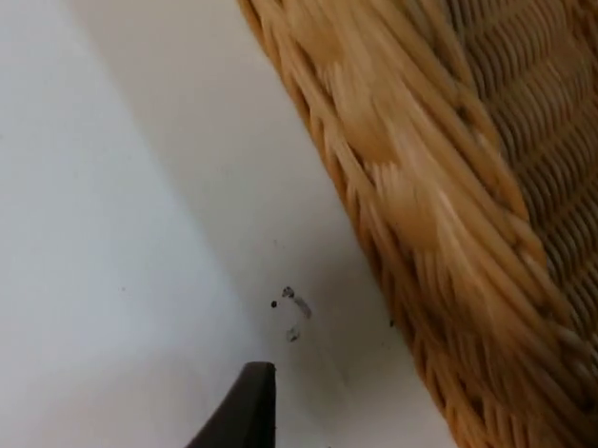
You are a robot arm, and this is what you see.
(1) Checking: how far is pixel [248, 97] from my camera right now?
Solution: ~0.16 meters
(2) Checking: how far is pixel [129, 262] from my camera right now?
Solution: ~0.14 meters
(3) Checking: how far is pixel [442, 291] from my camera right now?
Solution: ~0.13 meters
(4) Checking: how far is pixel [534, 286] from my camera right now?
Solution: ~0.11 meters
(5) Checking: how far is pixel [122, 195] from my camera right now?
Solution: ~0.14 meters
(6) Checking: how far is pixel [135, 380] from my camera right now?
Solution: ~0.13 meters
(7) How far into the scene is pixel [5, 134], counting from the camera?
Solution: ~0.12 meters
(8) Distance of pixel [248, 97] relative to pixel [534, 286]?
Solution: ~0.09 meters
